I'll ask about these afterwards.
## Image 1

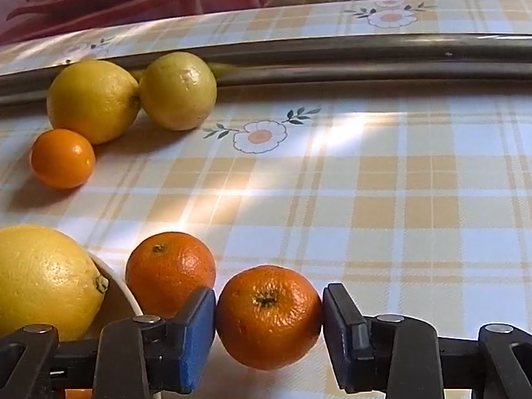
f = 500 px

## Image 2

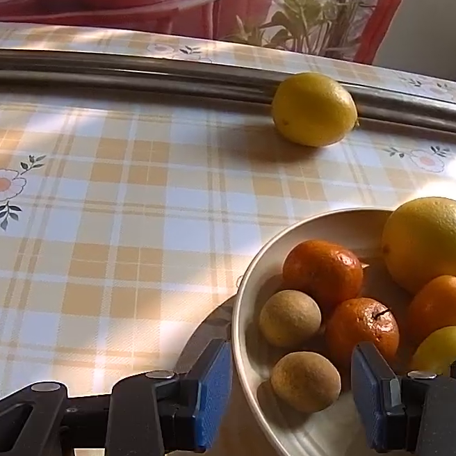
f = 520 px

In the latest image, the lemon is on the right.
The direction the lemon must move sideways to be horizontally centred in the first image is right.
